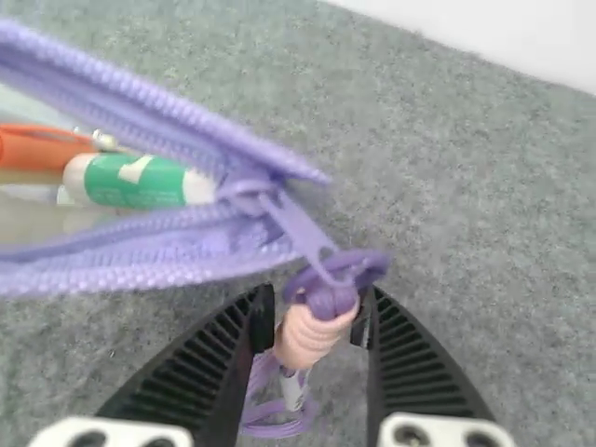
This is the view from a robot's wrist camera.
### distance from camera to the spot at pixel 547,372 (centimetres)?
approximately 23.8 cm

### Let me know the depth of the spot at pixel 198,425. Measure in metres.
approximately 0.080 m

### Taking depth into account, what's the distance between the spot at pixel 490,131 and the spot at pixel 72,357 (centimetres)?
approximately 32.2 cm

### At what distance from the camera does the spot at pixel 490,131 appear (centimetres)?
approximately 33.4 cm

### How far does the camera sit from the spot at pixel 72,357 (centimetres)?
approximately 20.9 cm

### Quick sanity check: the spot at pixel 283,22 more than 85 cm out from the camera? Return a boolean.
false

